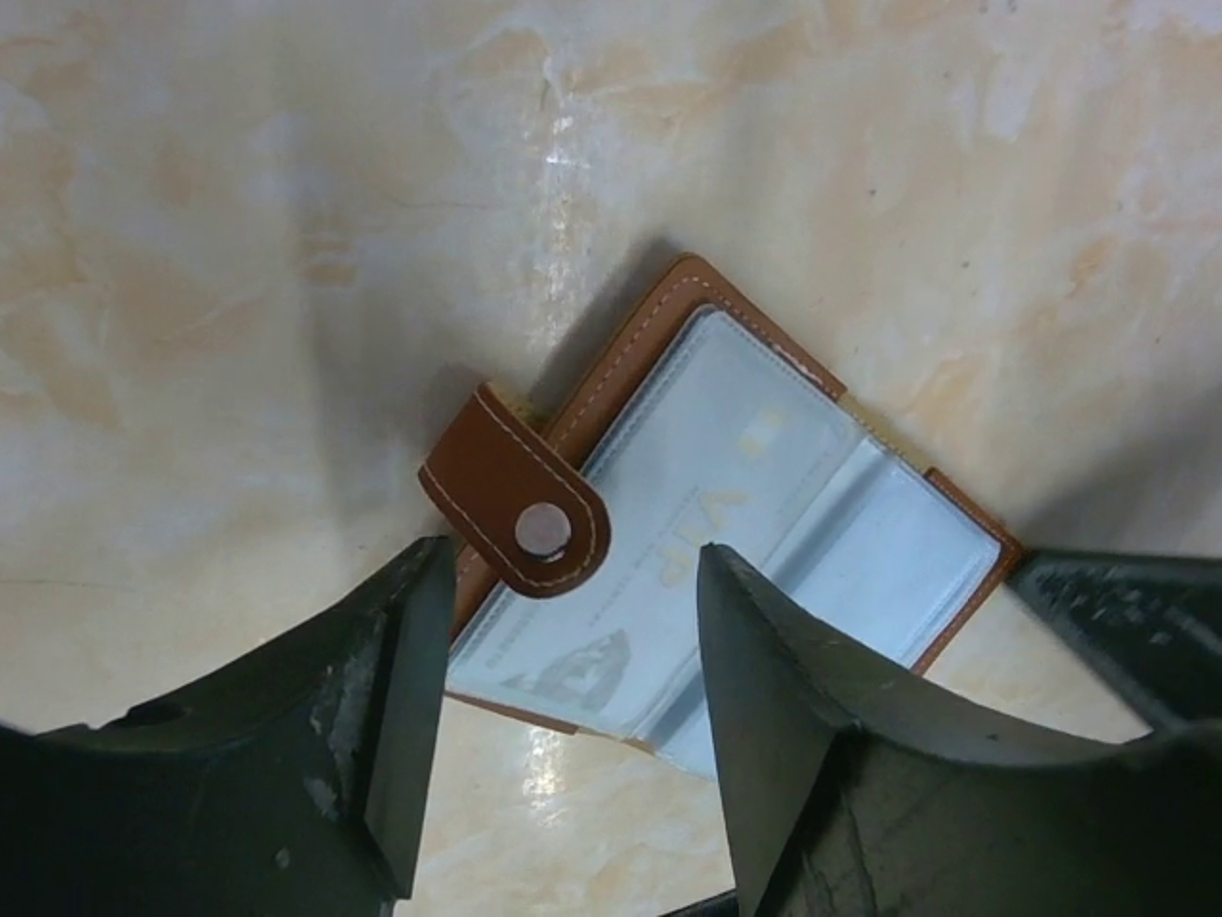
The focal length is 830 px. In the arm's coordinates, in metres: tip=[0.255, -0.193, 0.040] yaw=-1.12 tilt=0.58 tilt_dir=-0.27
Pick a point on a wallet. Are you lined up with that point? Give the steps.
Wallet: pixel (709, 444)
Spot straight below the gripper: (569, 565)
Offset right in the image ≈ 0.040 m
Offset up in the image ≈ 0.009 m
Image right, in the arm's axes = (cos(yaw), sin(yaw)) = (cos(-1.12), sin(-1.12)) = (0.436, -0.900)
Image up, in the arm's axes = (-sin(yaw), cos(yaw)) = (0.900, 0.436)
Move = offset right × image right + offset up × image up = 0.040 × (0.436, -0.900) + 0.009 × (0.900, 0.436) = (0.026, -0.032) m
Goal = tip + move = (0.255, -0.193) + (0.026, -0.032) = (0.281, -0.225) m
Distance to move = √(0.026² + (-0.032)²) = 0.041 m
Lined up (within 0.02 m)? 0.041 ≥ 0.02, so no
